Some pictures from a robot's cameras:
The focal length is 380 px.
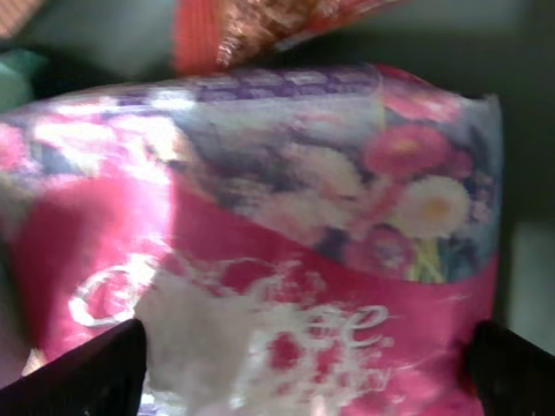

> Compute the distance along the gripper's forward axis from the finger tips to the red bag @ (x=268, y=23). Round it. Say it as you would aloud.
four centimetres
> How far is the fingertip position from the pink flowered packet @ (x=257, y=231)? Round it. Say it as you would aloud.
three centimetres
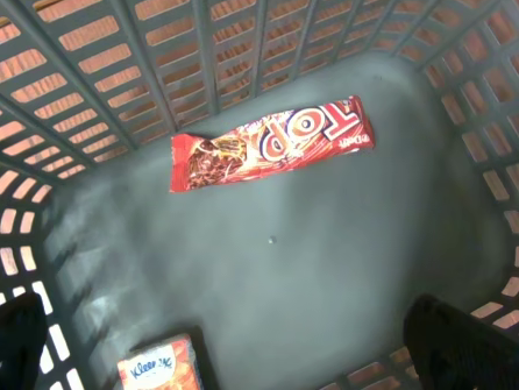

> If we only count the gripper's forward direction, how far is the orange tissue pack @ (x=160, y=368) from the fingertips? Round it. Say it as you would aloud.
eleven centimetres
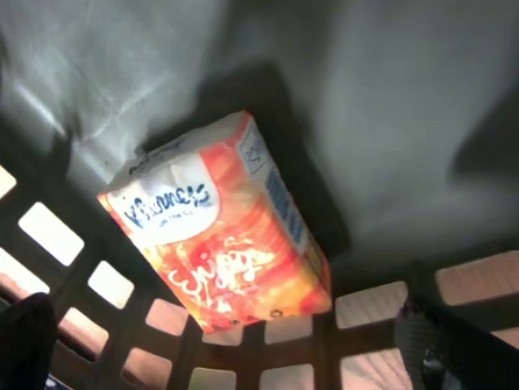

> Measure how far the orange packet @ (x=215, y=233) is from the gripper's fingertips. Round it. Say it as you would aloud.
three centimetres
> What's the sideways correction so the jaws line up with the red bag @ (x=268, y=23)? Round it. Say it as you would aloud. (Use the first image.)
left one centimetre
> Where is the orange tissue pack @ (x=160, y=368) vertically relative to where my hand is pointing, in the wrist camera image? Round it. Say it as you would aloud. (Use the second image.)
down seventeen centimetres
